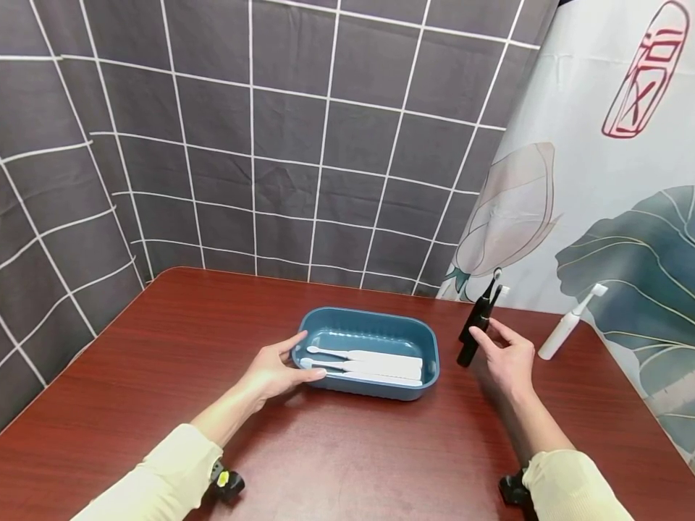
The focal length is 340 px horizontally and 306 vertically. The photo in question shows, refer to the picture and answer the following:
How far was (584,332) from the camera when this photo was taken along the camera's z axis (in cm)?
73.9

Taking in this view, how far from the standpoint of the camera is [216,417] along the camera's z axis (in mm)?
408

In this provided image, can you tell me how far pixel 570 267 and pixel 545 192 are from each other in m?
0.218

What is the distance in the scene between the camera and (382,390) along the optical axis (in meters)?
0.545

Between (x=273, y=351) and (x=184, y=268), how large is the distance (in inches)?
15.88

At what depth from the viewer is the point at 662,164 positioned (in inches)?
23.48

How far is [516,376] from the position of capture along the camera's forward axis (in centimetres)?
49.8

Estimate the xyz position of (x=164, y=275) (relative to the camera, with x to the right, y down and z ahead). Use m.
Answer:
(-0.408, 0.037, 0.768)

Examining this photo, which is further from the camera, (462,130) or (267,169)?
(267,169)

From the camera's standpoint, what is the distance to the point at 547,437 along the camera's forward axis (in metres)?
0.440

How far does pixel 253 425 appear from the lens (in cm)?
51.8

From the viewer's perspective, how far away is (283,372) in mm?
481

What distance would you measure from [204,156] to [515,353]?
0.654 meters

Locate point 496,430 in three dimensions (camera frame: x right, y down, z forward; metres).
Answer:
(0.237, 0.299, 0.535)

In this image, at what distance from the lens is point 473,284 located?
73.7cm

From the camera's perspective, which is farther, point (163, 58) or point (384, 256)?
point (384, 256)

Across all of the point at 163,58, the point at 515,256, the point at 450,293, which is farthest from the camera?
the point at 450,293

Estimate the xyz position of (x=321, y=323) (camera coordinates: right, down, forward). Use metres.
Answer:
(-0.050, 0.133, 0.645)

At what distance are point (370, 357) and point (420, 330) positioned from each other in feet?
0.349

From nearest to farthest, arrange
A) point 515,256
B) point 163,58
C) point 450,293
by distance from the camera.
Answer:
point 163,58
point 515,256
point 450,293

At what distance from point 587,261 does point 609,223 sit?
99 mm

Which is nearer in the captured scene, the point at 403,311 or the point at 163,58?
the point at 163,58

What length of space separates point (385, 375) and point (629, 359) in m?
0.493
